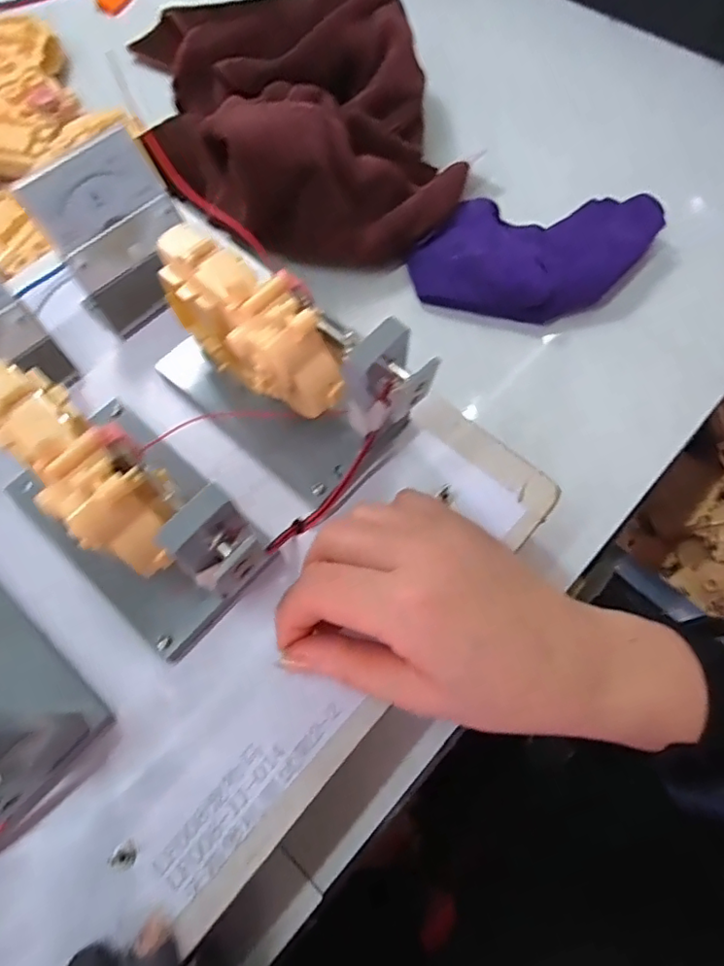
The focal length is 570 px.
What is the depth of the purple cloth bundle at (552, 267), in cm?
41.3
